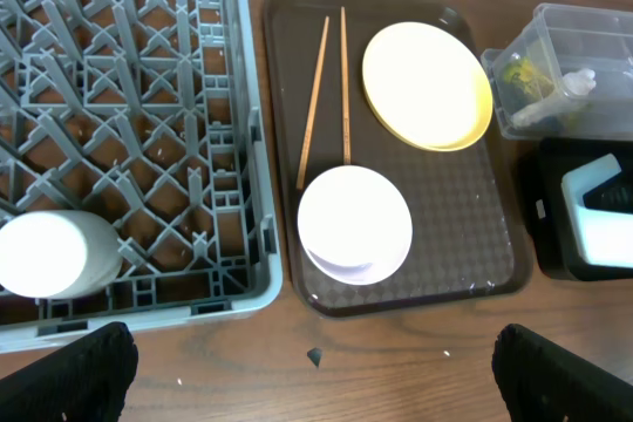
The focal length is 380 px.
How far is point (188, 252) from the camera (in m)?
0.361
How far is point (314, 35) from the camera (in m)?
0.476
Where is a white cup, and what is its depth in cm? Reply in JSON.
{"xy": [55, 259], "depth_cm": 25.0}
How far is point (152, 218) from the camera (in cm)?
35.9
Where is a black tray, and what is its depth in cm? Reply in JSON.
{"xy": [467, 263], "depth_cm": 44.9}
